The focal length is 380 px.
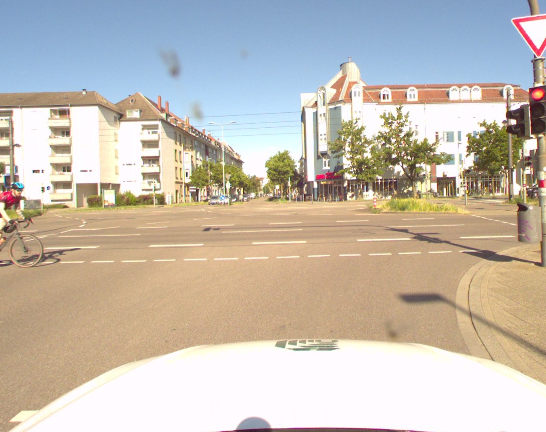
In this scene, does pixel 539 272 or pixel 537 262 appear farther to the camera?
pixel 537 262

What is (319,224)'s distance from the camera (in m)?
16.2

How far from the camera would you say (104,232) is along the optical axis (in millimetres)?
16240

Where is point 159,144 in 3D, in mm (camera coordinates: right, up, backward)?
(-18780, 11904, -65377)

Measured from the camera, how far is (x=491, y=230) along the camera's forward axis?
1196 cm

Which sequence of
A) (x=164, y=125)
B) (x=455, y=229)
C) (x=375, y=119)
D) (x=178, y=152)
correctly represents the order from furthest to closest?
1. (x=178, y=152)
2. (x=164, y=125)
3. (x=375, y=119)
4. (x=455, y=229)

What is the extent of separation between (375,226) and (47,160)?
56.8 m

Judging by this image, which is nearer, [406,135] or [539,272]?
[539,272]

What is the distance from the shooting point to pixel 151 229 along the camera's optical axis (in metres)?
16.6

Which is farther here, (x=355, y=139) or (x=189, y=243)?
(x=355, y=139)

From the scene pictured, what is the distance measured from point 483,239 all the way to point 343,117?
149 feet

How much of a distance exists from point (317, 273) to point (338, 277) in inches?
20.1

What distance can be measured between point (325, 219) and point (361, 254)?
9687 millimetres

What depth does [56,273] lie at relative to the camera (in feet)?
26.2

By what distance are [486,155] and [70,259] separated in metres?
42.6

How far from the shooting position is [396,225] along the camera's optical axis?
1452 centimetres

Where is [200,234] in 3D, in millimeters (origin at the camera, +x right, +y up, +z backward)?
(-2469, -626, -13755)

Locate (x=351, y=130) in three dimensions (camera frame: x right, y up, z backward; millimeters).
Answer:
(9218, 9771, -43540)

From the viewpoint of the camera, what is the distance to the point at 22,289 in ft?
21.9

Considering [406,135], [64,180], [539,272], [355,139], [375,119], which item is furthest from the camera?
[64,180]

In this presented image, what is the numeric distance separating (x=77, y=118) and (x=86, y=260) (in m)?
55.9

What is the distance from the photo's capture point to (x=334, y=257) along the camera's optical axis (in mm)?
8486

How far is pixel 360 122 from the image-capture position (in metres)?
53.2
